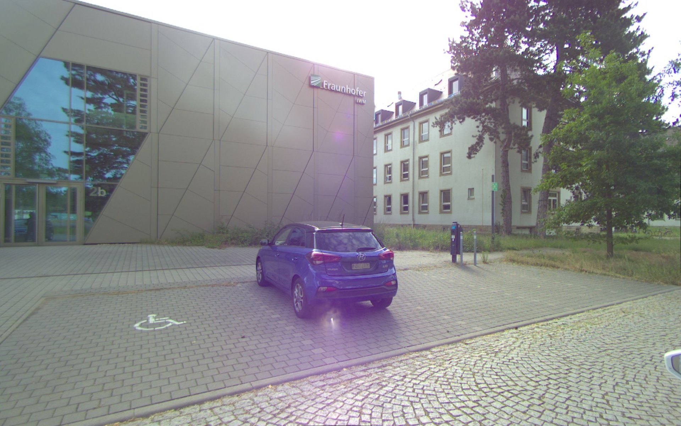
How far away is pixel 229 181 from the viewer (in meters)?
17.8

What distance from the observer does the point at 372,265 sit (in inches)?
225

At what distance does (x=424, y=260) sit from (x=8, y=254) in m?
13.4

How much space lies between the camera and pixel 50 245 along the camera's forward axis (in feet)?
44.2

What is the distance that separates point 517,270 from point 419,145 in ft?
87.5

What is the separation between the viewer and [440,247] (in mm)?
15985

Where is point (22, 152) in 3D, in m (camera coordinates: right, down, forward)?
(-29.06, -5.46, 31.62)

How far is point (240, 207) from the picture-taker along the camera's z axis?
1809cm

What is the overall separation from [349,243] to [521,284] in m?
5.14

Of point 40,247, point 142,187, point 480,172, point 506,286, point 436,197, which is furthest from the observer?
point 436,197

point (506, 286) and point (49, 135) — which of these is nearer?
point (506, 286)

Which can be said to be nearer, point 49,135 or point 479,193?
point 479,193

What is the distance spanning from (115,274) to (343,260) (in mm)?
6183

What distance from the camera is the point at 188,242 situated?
15.1m

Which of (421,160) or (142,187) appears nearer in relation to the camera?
(142,187)

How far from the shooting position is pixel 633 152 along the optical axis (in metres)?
12.6

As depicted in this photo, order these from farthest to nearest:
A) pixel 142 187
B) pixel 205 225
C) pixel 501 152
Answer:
pixel 501 152 > pixel 205 225 > pixel 142 187

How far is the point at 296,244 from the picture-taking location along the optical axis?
235 inches

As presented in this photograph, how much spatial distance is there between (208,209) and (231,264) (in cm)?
815

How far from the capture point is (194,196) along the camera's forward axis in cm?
1697

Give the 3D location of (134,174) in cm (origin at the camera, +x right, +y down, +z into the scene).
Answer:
(-938, -176, 1573)

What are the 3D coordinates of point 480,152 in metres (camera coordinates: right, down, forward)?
(11.52, -5.10, 29.22)

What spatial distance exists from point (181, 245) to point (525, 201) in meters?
28.1
